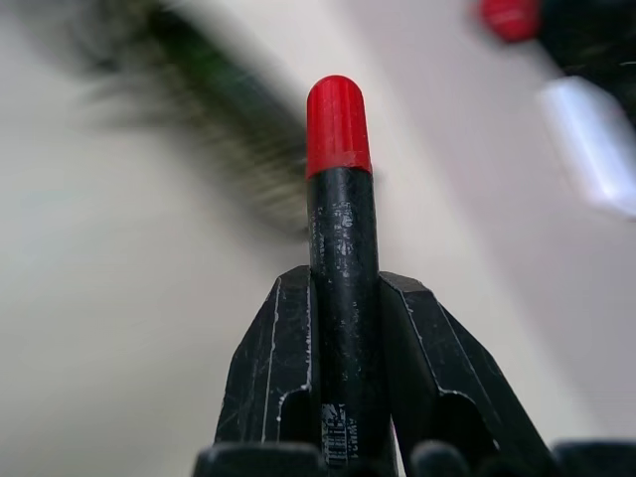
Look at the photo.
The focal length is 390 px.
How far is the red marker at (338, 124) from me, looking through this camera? Around 10.3 centimeters.
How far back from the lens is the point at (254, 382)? Around 6.0 centimeters.
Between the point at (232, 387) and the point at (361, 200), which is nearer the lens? The point at (232, 387).
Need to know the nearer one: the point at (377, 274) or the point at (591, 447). The point at (591, 447).
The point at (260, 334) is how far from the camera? Around 6.8 centimeters.
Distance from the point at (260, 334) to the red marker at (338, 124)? Around 6.0 centimeters.
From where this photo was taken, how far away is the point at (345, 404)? Around 7.8 centimeters.
